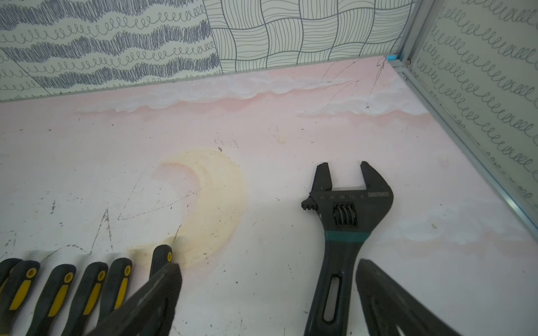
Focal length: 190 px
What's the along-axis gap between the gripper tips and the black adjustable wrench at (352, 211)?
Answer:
8.7cm.
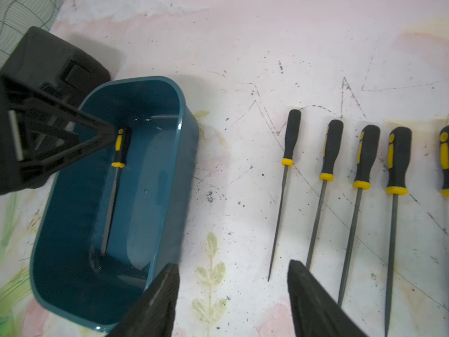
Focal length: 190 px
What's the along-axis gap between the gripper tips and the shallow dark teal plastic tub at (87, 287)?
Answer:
7.7cm.
